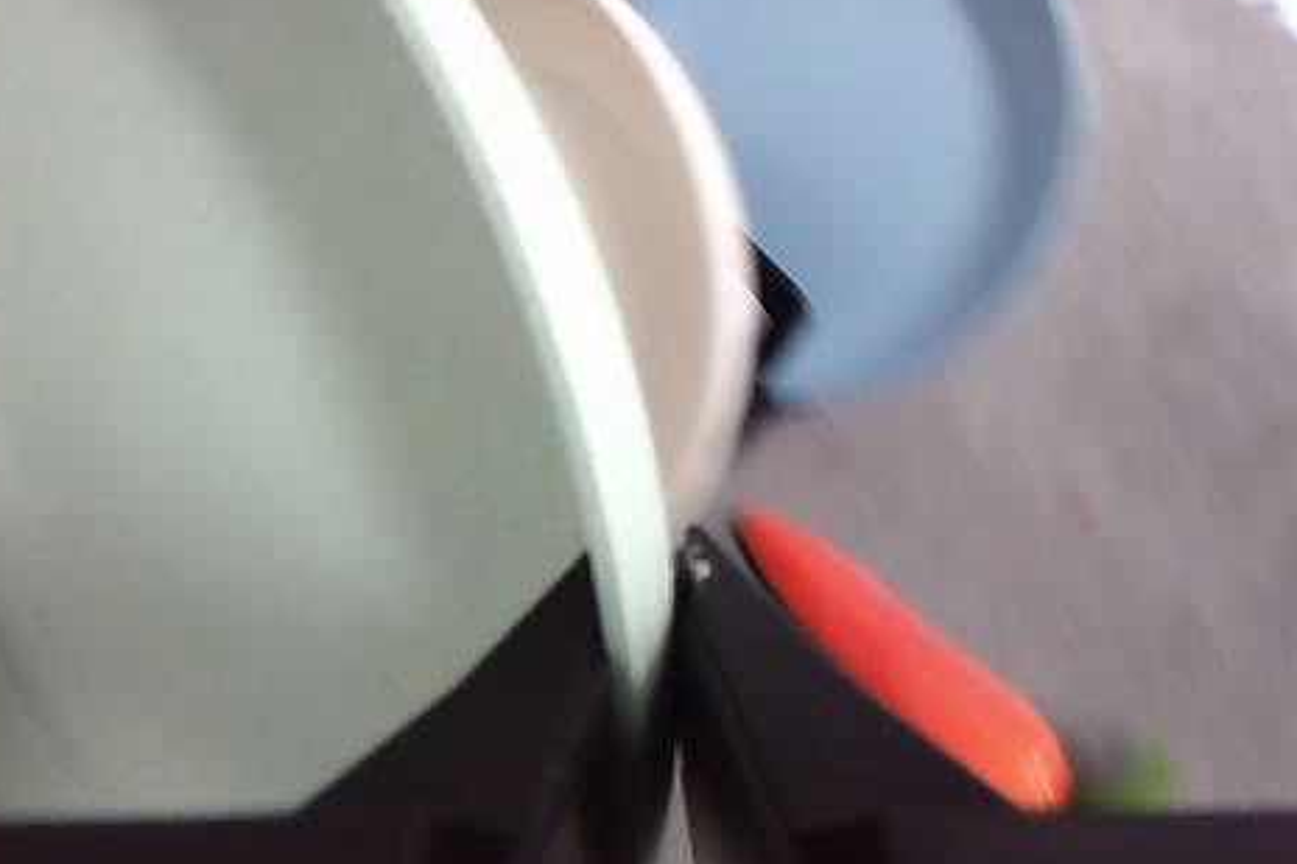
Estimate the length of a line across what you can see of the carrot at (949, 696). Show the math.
True size: about 14.5 cm
Opposite edges: (738, 525), (1070, 794)
Apparent size = sqrt((1070 - 738)^2 + (794 - 525)^2) = 427 px
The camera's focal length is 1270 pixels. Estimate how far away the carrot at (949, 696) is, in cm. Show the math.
Depth = focal length * true size / apparent size = 1270 * 14.5 / 427 = 43.1 cm
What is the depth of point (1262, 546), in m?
0.549
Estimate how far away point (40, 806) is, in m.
0.208
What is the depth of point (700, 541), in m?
0.136
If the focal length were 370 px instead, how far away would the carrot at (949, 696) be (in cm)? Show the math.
Depth = focal length * true size / apparent size = 370 * 14.5 / 427 = 12.6 cm
